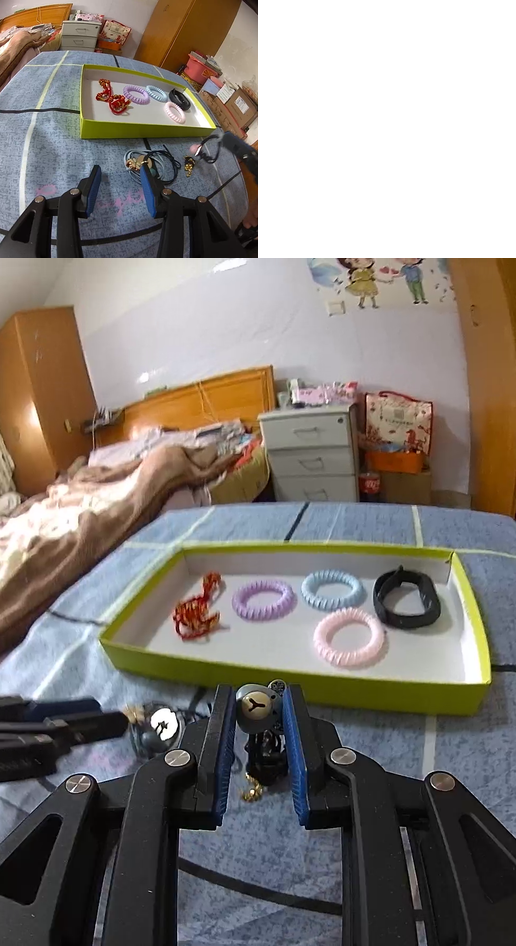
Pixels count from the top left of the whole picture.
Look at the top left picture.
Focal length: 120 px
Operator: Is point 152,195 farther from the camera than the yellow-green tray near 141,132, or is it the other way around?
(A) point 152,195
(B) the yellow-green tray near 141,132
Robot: (B) the yellow-green tray near 141,132
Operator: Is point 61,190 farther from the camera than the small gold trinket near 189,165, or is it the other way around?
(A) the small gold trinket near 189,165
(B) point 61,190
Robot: (A) the small gold trinket near 189,165
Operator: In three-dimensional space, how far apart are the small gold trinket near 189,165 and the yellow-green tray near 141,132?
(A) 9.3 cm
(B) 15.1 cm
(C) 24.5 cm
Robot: (A) 9.3 cm
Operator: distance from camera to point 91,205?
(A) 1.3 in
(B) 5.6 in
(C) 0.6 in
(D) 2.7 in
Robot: (D) 2.7 in
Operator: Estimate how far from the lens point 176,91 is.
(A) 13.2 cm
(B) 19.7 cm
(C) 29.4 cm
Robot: (C) 29.4 cm
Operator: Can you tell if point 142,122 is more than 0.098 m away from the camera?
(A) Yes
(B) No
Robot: (A) Yes
